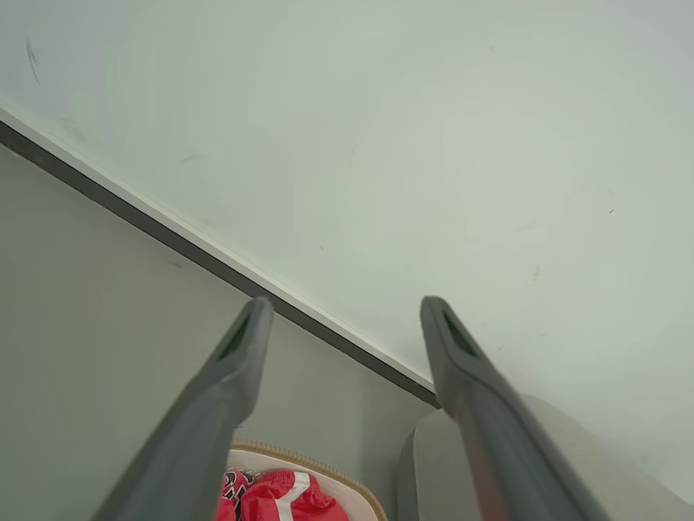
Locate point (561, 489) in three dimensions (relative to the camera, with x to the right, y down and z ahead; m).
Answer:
(0.033, 0.035, 0.054)

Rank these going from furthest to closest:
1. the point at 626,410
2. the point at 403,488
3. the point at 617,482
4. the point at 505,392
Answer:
the point at 626,410 → the point at 403,488 → the point at 617,482 → the point at 505,392

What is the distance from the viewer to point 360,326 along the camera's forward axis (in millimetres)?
845

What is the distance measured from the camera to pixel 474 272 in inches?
29.42

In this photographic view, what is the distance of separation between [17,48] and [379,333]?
2.711 ft

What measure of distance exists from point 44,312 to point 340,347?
0.58 m

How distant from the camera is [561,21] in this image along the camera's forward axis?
50.7 centimetres

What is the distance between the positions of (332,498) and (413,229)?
461 mm

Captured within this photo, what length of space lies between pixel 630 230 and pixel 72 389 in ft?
3.08

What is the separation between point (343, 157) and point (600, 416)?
3.300 feet

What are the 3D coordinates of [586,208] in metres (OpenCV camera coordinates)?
(0.421, -0.091, 0.658)

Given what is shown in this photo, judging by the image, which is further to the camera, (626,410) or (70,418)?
(626,410)

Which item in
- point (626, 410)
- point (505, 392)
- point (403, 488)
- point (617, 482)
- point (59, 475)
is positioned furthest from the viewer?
point (626, 410)

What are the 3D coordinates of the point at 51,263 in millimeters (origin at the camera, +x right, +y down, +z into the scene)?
(-461, 4, 554)

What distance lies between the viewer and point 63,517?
1.235ft

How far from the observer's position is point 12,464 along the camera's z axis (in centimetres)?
37.7

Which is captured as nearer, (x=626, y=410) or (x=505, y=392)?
(x=505, y=392)

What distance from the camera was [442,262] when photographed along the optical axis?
736 millimetres

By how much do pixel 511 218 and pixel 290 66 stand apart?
17.73 inches

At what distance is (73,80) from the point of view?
0.57 m

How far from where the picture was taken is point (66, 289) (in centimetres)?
54.5

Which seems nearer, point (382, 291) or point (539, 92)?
point (539, 92)

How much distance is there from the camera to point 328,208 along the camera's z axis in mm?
680
